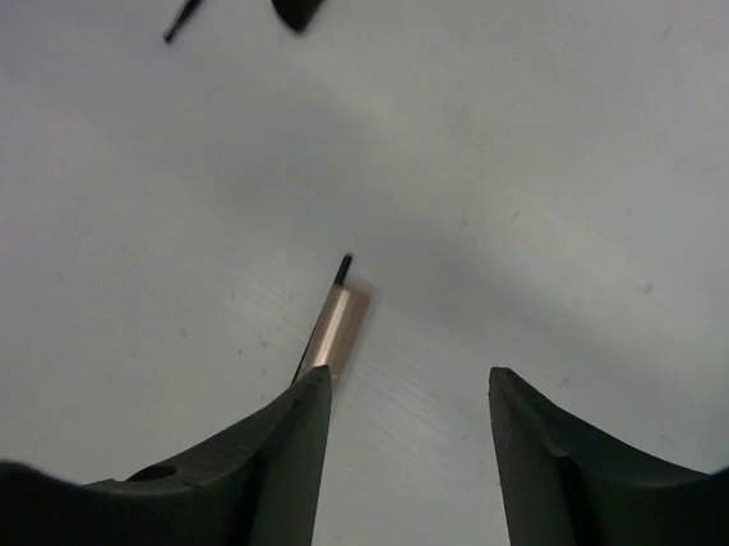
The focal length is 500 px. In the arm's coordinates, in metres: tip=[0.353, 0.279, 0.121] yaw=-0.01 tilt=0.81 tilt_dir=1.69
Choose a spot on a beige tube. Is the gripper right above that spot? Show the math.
Beige tube: pixel (335, 325)
Where the gripper would land: (441, 333)
Error right in the image ≈ -0.055 m
Error up in the image ≈ 0.004 m
Image right, in the arm's axes = (cos(yaw), sin(yaw)) = (cos(-0.01), sin(-0.01)) = (1.000, -0.010)
Image up, in the arm's axes = (-sin(yaw), cos(yaw)) = (0.010, 1.000)
Move = error right * image right + error up * image up = -0.055 * (1.000, -0.010) + 0.004 * (0.010, 1.000) = (-0.055, 0.005) m
Goal = tip + move = (0.353, 0.279) + (-0.055, 0.005) = (0.298, 0.284) m
Length of the move = sqrt((-0.055)^2 + 0.005^2) = 0.055 m
Lined up (within 0.02 m)? 0.055 >= 0.02, so no
